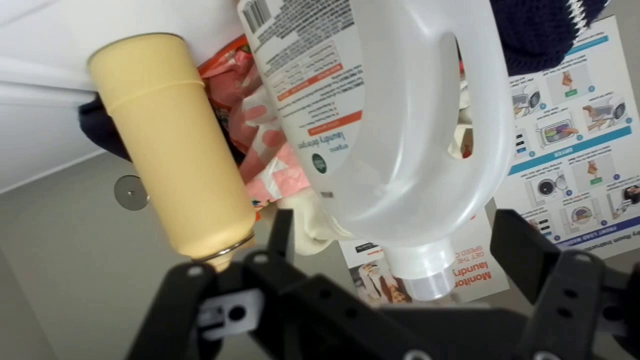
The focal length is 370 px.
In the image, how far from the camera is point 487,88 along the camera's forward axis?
21.4cm

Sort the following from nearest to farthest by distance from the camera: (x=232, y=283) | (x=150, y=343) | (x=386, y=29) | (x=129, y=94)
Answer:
(x=150, y=343)
(x=232, y=283)
(x=386, y=29)
(x=129, y=94)

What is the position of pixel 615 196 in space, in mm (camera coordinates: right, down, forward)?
(766, 41, 960)

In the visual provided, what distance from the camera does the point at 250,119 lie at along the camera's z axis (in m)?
0.456

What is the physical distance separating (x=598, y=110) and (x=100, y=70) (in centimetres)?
107.4

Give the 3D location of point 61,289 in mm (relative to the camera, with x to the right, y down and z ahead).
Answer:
(-776, 323, 1091)

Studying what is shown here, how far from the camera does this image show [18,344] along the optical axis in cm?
105.5

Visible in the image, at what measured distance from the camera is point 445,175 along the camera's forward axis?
24.0 cm

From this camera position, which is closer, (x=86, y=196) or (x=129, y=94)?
(x=129, y=94)

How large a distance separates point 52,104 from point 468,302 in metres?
1.051

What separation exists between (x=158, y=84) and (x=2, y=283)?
1.140 meters

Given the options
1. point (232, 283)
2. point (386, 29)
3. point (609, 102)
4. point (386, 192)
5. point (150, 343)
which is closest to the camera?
point (150, 343)

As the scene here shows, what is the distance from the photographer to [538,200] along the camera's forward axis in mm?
976

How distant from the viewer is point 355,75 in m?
0.240

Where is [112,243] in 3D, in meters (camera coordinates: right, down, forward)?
(-0.601, 0.180, 1.049)

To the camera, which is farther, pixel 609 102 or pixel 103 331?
pixel 103 331

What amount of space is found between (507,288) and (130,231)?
3.526ft

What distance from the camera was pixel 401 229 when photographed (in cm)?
25.8

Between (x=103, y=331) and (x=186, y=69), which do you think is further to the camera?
(x=103, y=331)

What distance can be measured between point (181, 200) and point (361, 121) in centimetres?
19.9

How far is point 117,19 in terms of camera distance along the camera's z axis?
0.291 metres

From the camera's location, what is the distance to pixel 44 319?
1114mm

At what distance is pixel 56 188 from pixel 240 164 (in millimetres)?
832
